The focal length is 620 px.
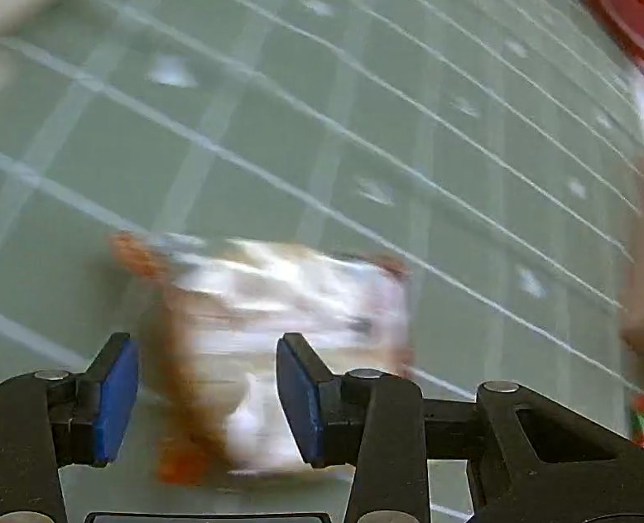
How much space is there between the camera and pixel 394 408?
9.3cm

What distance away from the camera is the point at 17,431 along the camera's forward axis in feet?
0.250

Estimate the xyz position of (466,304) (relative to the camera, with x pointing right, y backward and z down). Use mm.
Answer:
(64, -269, 20)

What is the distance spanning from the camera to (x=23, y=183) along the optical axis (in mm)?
180

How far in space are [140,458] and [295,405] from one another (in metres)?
0.076

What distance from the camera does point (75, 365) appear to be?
0.170 meters

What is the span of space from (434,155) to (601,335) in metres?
0.140

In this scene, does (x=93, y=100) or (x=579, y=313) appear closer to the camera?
(x=93, y=100)

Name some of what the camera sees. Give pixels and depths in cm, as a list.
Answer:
- green checked tablecloth [287,80]: 26.6 cm

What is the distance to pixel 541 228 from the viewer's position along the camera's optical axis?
329mm

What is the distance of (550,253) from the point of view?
1.065 feet

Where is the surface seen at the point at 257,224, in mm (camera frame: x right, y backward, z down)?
(-24, -225, -13)

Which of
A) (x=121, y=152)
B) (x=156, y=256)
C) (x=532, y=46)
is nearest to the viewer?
(x=156, y=256)

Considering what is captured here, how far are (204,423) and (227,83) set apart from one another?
0.142 metres

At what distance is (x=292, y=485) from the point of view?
0.633 ft

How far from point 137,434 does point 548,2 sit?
0.503 m

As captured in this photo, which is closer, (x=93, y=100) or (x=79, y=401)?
(x=79, y=401)

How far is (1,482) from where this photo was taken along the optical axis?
0.213 ft
